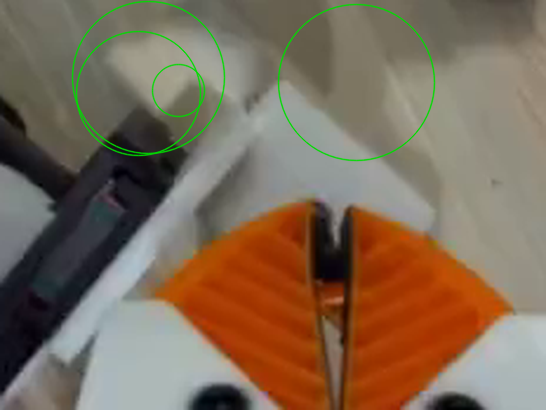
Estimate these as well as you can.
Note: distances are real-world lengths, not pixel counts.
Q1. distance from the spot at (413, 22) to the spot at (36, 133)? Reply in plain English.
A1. I'd say 17.8 centimeters.

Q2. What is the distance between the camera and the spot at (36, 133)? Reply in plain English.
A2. About 39.6 centimeters from the camera.

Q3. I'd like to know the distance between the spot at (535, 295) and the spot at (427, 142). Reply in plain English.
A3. The distance is about 9.3 centimeters.

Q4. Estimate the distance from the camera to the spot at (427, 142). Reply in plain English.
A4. Roughly 39.6 centimeters from the viewpoint.

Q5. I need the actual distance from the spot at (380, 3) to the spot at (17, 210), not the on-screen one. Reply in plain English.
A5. Around 23.1 centimeters.

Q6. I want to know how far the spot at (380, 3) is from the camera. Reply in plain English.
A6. 38.2 centimeters from the camera.

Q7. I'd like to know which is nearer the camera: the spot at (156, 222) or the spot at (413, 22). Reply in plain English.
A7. The spot at (156, 222) sits closer.

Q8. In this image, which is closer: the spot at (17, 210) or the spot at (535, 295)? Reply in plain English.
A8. The spot at (17, 210) is closer to the camera.

